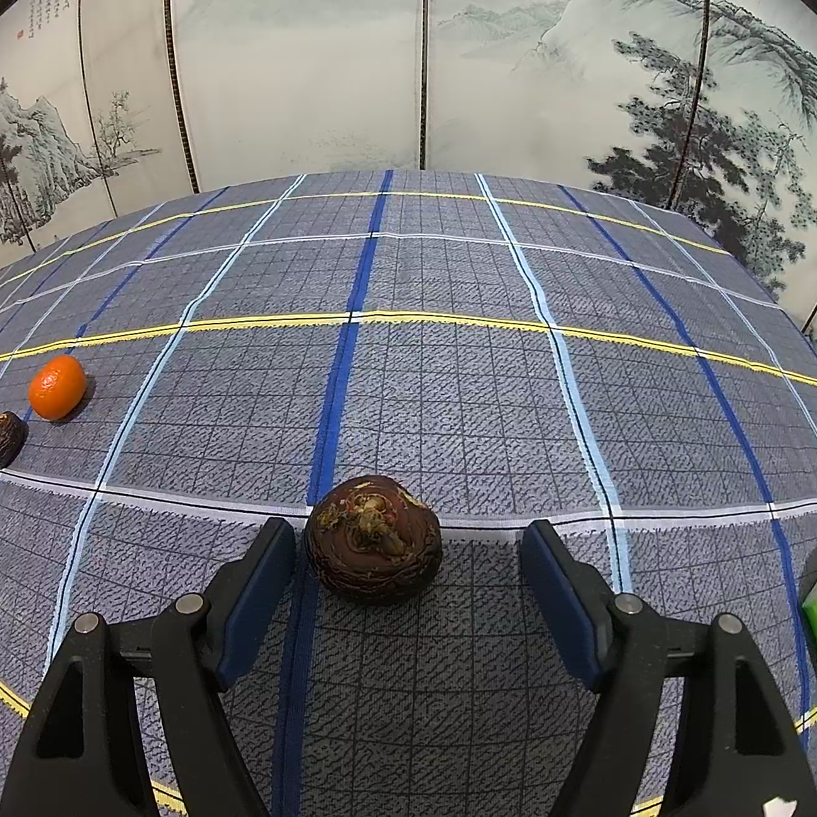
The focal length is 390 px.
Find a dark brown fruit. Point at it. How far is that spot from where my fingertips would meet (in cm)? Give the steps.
Where the fingertips would meet: pixel (409, 532), depth ≈ 12.9 cm
Dark brown fruit: pixel (372, 543), depth ≈ 9.6 cm
Ahead = object depth - fingertip depth = 9.6 - 12.9 = -3.3 cm
Right of the fingertips ≈ -1.0 cm
Down from the fingertips ≈ -0.6 cm
Total distance = √(ahead² + right² + down²) = √((-3.3)² + (-1.0)² + (-0.6)²) = 3.5 cm
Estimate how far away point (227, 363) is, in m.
0.173
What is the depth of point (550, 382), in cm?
16.5
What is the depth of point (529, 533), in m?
0.104
